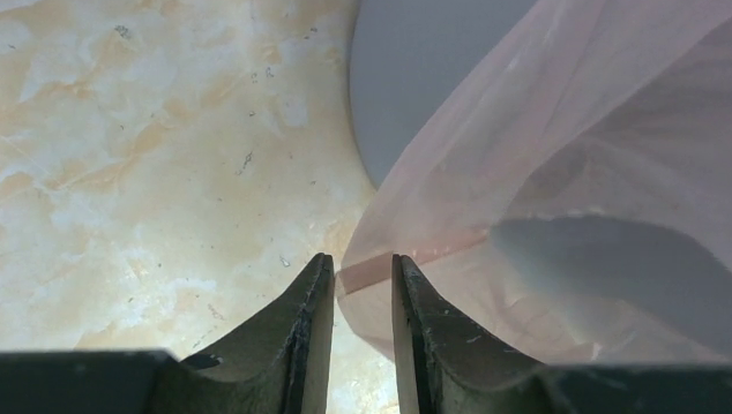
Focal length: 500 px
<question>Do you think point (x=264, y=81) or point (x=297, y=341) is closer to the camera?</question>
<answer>Between point (x=264, y=81) and point (x=297, y=341), the one that comes first in depth is point (x=297, y=341).</answer>
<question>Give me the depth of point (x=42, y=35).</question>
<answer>The depth of point (x=42, y=35) is 17.3 cm.</answer>
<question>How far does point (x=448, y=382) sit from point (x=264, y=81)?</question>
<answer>The distance separating point (x=264, y=81) and point (x=448, y=382) is roughly 17.9 cm.</answer>
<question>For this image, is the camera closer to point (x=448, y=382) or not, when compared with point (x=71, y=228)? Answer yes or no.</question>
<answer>yes</answer>
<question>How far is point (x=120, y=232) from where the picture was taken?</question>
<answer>Looking through the camera, point (x=120, y=232) is about 20.0 cm away.</answer>
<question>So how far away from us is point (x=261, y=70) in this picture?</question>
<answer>The z-distance from the camera to point (x=261, y=70) is 21.4 cm.</answer>
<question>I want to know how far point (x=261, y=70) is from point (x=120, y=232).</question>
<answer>distance from point (x=261, y=70) to point (x=120, y=232) is roughly 8.9 cm</answer>
